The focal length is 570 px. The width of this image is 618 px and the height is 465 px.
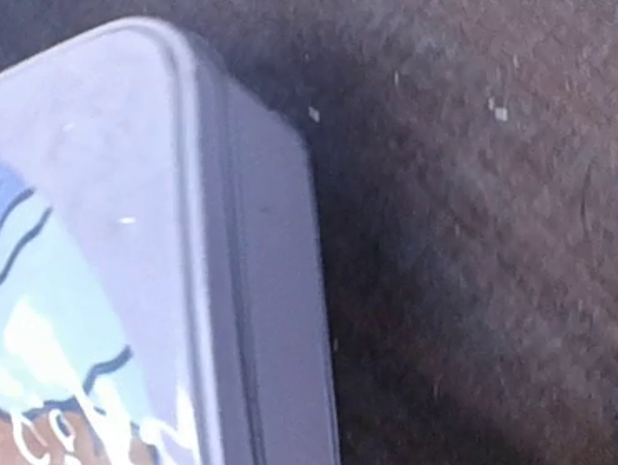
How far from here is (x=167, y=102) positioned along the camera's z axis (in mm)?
89

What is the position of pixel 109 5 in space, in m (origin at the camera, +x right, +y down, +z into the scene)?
(-0.071, -0.082, 0.183)

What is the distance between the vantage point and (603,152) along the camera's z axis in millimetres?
123

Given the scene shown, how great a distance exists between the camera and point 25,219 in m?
0.095

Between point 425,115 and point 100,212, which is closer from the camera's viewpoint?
point 100,212

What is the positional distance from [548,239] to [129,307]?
9.4 cm

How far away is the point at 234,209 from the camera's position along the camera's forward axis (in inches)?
3.69

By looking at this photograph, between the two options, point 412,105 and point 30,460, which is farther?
point 412,105

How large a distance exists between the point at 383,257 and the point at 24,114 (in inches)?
3.47

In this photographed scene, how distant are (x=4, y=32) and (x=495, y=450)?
0.233 meters

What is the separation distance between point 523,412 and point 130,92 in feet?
0.354

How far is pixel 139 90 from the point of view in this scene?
0.091m

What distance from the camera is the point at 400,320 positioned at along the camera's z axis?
0.440ft

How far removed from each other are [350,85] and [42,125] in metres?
0.081

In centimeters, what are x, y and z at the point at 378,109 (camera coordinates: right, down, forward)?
(1.8, -3.2, 14.4)

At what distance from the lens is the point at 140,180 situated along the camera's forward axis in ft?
0.287

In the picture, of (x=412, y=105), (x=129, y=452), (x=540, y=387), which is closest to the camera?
(x=129, y=452)

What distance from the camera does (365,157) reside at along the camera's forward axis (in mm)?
143

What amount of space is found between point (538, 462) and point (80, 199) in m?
0.113

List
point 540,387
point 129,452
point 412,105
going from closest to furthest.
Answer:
point 129,452 → point 540,387 → point 412,105

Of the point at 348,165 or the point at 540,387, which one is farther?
the point at 348,165

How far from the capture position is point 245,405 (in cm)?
8.6

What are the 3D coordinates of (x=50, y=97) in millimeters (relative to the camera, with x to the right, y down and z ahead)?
(-49, -26, 98)
